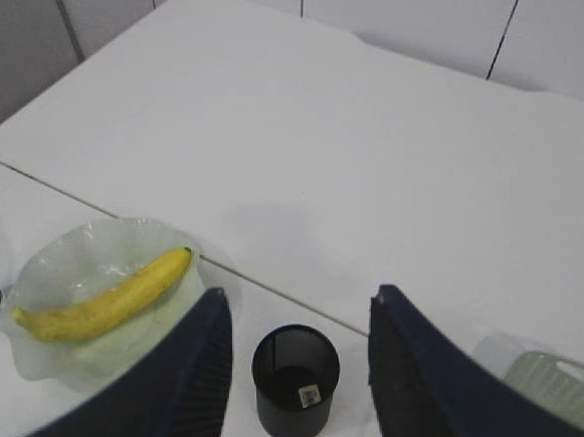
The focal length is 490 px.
The spot at (46, 16) — depth (centimeters)? No need to be exact.
143 cm.

Check whether the distance from the camera to the spot at (98, 58) is below 50 cm.
No.

How much distance separates the camera from the spot at (94, 113) (centimeters)? No need to be exact.
86 cm.

Depth reading at the spot at (402, 199) (centimeters)? No need to be exact.
74 cm.

Could you tell me how far apart the spot at (46, 16) and the spot at (396, 190) really are (centimeters)? No need to be exact.
123 cm.

Where along the depth axis is the spot at (396, 190), counting from the camera (centimeters)? No need to be exact.
75 cm.

Find the depth of the spot at (454, 128). I need it in centimeters. No need to be exact.
83 cm.

